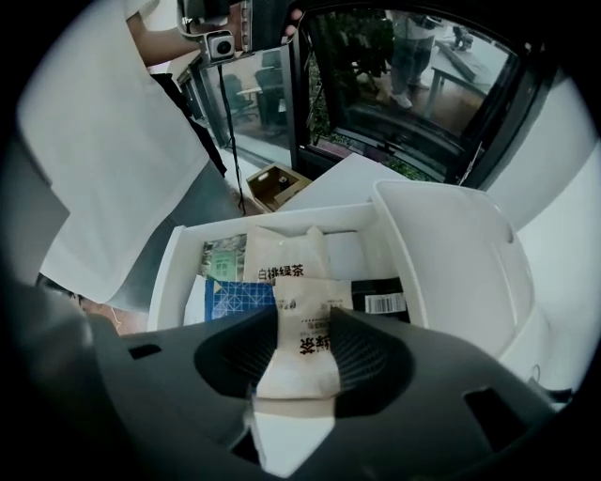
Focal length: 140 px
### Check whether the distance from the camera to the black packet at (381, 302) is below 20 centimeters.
Yes.

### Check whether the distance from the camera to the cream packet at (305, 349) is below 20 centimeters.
Yes.

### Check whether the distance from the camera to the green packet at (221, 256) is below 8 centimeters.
No.

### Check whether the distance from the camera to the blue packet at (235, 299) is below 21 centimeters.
Yes.

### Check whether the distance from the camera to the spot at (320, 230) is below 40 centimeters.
Yes.

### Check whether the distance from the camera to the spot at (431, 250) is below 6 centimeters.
No.

